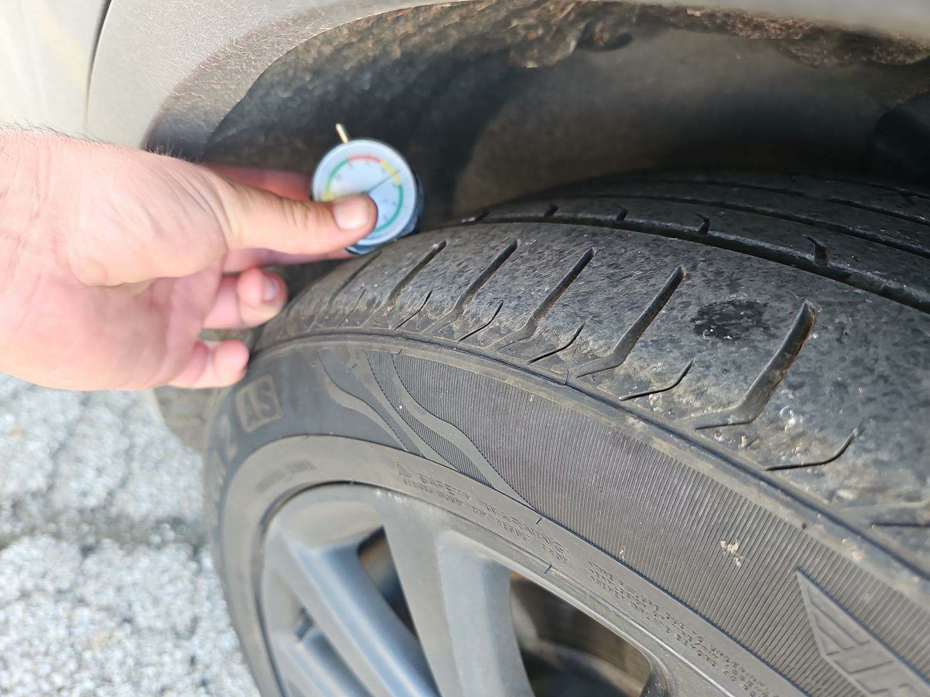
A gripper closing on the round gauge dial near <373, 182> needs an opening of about 4.5cm.
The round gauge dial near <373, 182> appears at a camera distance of 38.0cm.
